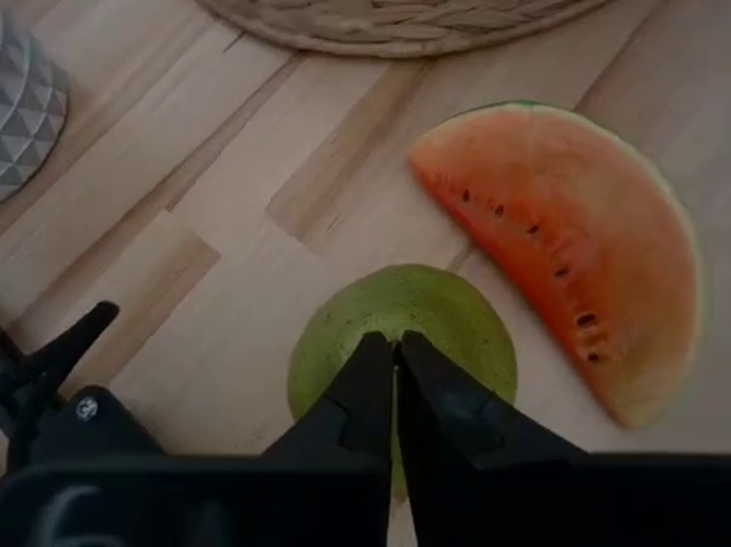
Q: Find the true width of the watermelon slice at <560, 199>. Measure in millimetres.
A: 67 millimetres
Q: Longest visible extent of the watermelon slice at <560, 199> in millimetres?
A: 127 millimetres
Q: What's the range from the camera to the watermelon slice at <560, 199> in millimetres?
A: 201 millimetres
